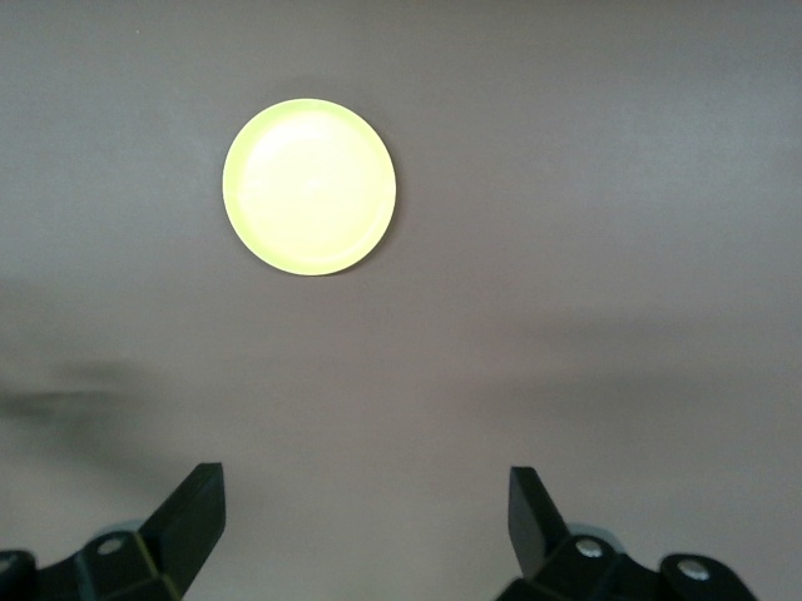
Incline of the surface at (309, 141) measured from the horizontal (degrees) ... 3 deg
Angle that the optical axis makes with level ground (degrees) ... 81 deg
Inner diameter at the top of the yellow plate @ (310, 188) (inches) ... 6.6 in
